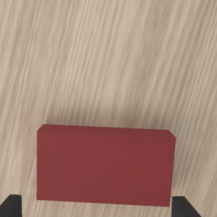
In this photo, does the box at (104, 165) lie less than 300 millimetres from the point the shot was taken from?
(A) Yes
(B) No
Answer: A
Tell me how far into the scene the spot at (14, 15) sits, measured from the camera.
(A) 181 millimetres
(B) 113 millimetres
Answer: A
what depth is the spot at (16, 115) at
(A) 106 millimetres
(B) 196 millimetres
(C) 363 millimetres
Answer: B
